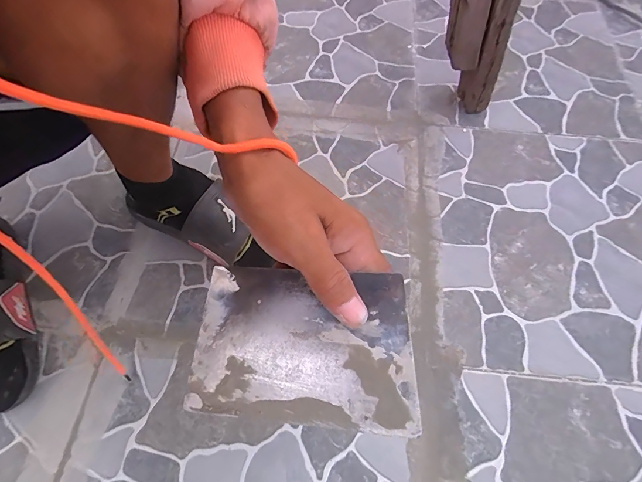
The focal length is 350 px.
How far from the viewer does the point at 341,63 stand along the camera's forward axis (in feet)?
2.133

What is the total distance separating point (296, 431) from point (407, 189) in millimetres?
361

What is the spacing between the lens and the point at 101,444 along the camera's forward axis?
380 mm

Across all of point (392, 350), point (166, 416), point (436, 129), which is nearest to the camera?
point (392, 350)

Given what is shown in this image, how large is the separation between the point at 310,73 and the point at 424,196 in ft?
1.029

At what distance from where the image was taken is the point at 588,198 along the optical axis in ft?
1.770

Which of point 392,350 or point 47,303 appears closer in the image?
point 392,350

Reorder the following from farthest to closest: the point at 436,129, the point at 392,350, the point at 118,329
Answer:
the point at 436,129 > the point at 118,329 > the point at 392,350

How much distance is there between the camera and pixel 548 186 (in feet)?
1.788

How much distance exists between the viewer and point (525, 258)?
490mm

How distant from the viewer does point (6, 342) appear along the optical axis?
1.270ft

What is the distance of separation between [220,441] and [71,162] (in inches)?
18.18

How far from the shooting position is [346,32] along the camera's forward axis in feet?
2.242

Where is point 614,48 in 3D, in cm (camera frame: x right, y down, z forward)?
(57.3, -37.4, 68.7)

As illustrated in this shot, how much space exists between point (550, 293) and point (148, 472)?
52.5cm

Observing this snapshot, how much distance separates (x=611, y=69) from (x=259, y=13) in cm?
74.4

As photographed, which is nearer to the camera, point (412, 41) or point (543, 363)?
point (543, 363)

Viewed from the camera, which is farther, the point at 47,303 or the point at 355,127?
the point at 355,127

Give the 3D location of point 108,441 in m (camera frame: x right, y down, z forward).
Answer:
(-0.230, 0.217, 0.382)

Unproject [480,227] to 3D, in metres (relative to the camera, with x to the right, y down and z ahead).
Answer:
(0.231, -0.019, 0.510)

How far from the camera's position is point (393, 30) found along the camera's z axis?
0.695 metres

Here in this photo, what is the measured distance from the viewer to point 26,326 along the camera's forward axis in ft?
1.363

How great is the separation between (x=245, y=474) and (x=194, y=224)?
0.285 meters
